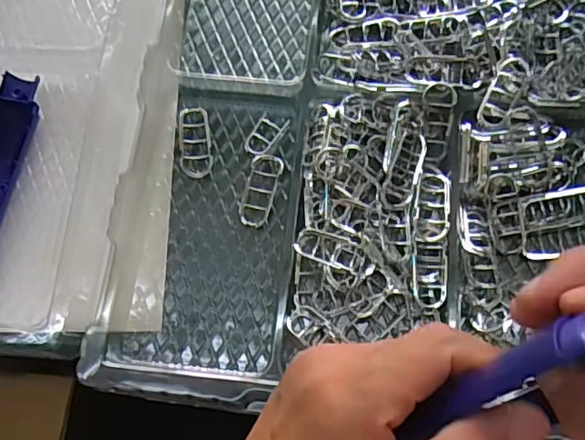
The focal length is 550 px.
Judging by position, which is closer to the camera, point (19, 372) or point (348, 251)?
point (348, 251)

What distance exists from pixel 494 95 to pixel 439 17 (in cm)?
7.3

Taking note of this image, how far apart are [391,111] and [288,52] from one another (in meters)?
0.10

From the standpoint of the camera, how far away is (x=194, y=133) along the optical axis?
1.307 feet

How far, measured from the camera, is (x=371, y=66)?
0.40 metres

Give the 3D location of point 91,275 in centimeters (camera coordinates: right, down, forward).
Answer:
(-13.5, 3.7, 37.0)

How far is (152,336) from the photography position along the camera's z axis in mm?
356

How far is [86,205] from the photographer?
14.92 inches

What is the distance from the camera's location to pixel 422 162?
368 millimetres

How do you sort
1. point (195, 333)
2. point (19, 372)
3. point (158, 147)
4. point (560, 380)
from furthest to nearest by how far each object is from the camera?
point (19, 372), point (158, 147), point (195, 333), point (560, 380)

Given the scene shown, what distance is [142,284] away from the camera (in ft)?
1.20

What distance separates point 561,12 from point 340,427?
0.36m

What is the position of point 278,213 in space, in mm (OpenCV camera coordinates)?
(-10, -5, 379)

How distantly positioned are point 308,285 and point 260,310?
35 mm

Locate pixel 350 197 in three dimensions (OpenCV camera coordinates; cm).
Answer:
(3.8, -1.5, 36.5)

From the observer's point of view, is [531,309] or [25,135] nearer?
[531,309]

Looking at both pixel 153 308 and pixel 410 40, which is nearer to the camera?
pixel 153 308

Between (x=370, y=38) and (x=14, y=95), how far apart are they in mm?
261

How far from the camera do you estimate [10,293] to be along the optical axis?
0.37m

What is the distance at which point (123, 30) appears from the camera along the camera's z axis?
1.323 ft

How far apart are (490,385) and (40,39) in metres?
0.40

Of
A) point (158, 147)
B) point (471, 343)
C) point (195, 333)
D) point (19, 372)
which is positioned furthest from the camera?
point (19, 372)

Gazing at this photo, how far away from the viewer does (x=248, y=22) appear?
43.0 centimetres
